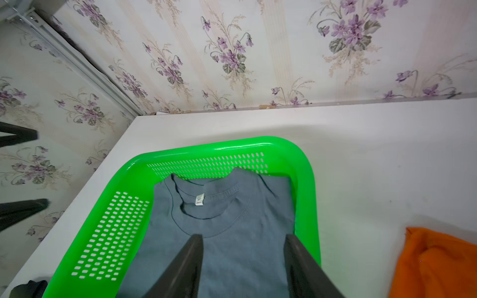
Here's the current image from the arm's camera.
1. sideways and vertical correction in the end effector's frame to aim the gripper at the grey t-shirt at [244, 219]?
Right by 0.2 inches / down by 4.7 inches
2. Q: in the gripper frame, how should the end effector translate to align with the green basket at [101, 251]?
Left by 9.5 inches / down by 7.5 inches
